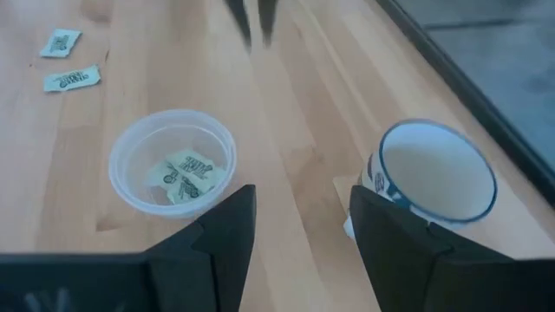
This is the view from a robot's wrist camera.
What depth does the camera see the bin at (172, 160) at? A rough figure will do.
28 cm

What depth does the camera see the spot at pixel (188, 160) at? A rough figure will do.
28 cm

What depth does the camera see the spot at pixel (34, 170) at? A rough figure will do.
27 cm

